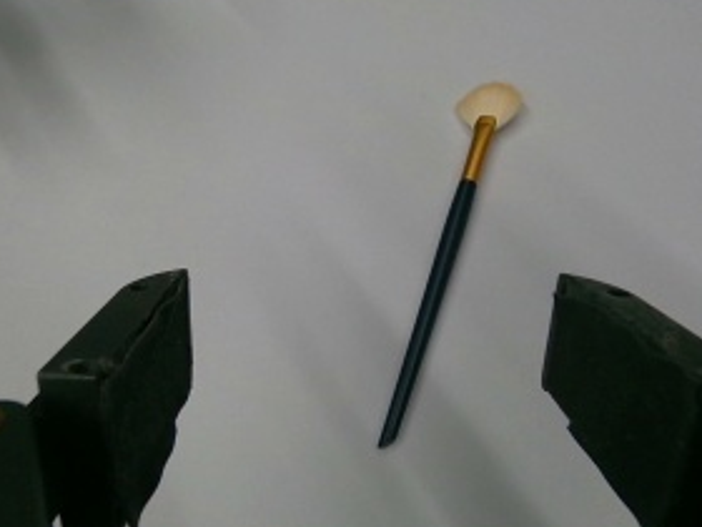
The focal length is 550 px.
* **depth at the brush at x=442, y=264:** 8.1 inches
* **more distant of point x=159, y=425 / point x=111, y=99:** point x=111, y=99
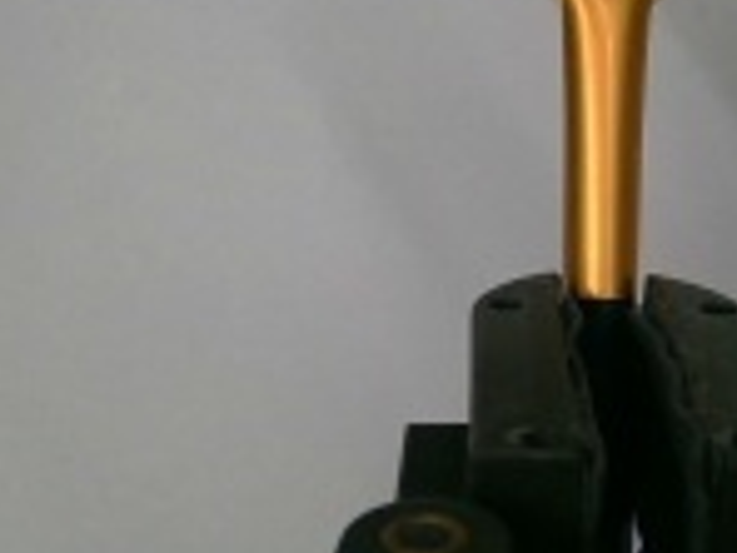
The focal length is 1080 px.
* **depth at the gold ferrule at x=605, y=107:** 3.5 inches
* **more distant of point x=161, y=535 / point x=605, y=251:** point x=161, y=535
